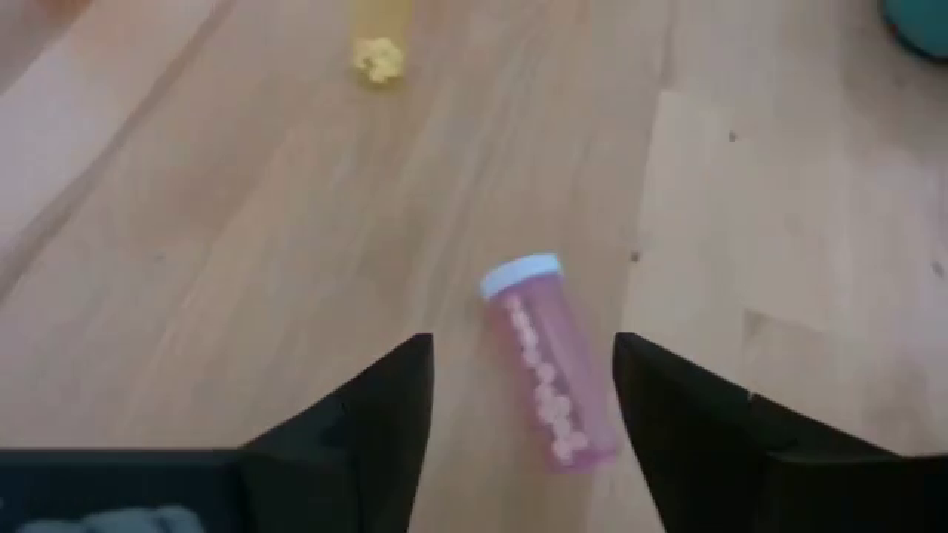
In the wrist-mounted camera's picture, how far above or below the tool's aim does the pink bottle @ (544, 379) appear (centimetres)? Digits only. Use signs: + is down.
3.2
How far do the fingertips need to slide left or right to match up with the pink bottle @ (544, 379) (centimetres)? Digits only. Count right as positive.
1.1
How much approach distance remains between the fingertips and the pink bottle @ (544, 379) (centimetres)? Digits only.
3.7
